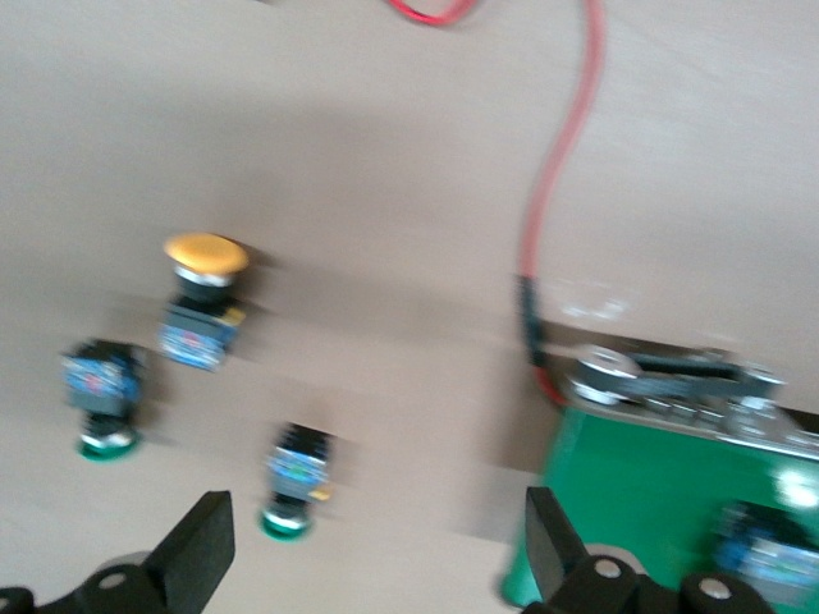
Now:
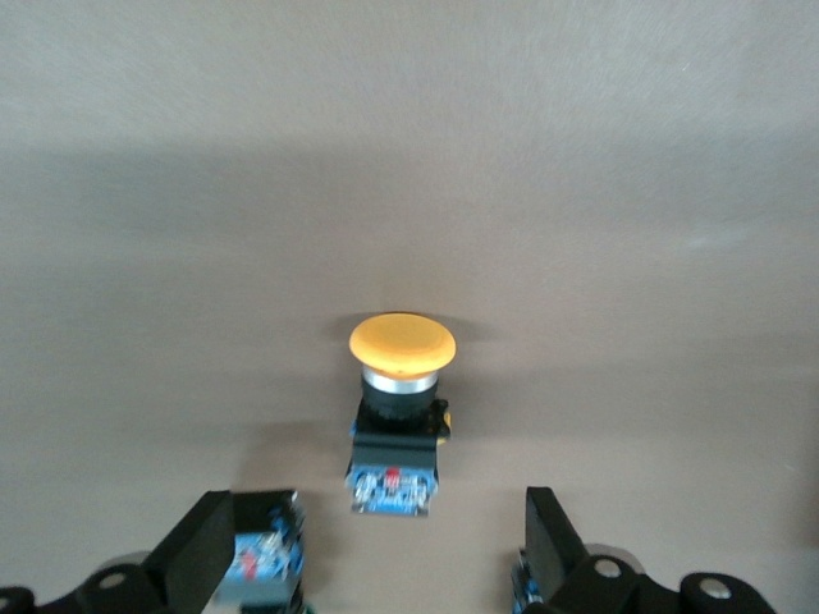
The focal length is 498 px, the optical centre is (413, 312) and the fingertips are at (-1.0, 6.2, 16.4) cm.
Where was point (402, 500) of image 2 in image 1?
[199, 358]
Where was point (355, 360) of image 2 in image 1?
[168, 257]
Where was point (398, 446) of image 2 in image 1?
[195, 318]
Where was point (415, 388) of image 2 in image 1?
[207, 281]
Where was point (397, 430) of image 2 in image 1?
[195, 308]
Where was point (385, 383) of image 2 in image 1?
[187, 274]
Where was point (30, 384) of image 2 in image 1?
out of view
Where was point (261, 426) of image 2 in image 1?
[118, 297]
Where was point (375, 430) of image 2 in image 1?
[180, 304]
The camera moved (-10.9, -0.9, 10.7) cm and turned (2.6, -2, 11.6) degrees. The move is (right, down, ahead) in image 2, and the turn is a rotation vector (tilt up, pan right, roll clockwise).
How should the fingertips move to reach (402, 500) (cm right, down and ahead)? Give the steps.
In image 1: (199, 358)
Lens distortion: small
Without the rotation = (199, 358) rotated by (-2.6, 2, -11.6) degrees = (233, 420)
Disparity in x = 233 − 402 = -169 px
Pixels from centre = 233 − 413 = -180 px
Depth = (focal length × move right − pixels from centre × move ahead) / disparity = (498 × (-10.9) − (-180) × 10.7) / (-169) = (-5428.2 − (-1926)) / (-169) = -3502.2 / (-169) = 20.7 cm
Right of the camera = (x − centre x) × depth / focal length = (402 − 413) × 20.7 / 498 = -0.5 cm
Down from the camera = (y − centre y) × depth / focal length = (500 − 312) × 20.7 / 498 = 7.8 cm
From the fingertips = (right, down, depth) − fingertips = (-0.5, 7.8, 20.7) − (-1.0, 6.2, 16.4) = (0.5, 1.6, 4.3) cm
If I closed now, would that point be between the fingertips? no
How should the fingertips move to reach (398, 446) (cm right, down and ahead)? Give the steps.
In image 1: (195, 318)
Lens distortion: small
Without the rotation = (195, 318) rotated by (-2.6, 2, -11.6) degrees = (222, 382)
Disparity in x = 222 − 398 = -176 px
Pixels from centre = 222 − 413 = -191 px
Depth = (focal length × move right − pixels from centre × move ahead) / disparity = (498 × (-10.9) − (-191) × 10.7) / (-176) = (-5428.2 − (-2043.7)) / (-176) = -3384.5 / (-176) = 19.2 cm
Right of the camera = (x − centre x) × depth / focal length = (398 − 413) × 19.2 / 498 = -0.6 cm
Down from the camera = (y − centre y) × depth / focal length = (446 − 312) × 19.2 / 498 = 5.2 cm
From the fingertips = (right, down, depth) − fingertips = (-0.6, 5.2, 19.2) − (-1.0, 6.2, 16.4) = (0.4, -1.0, 2.8) cm
If I closed now, would that point be between the fingertips? no
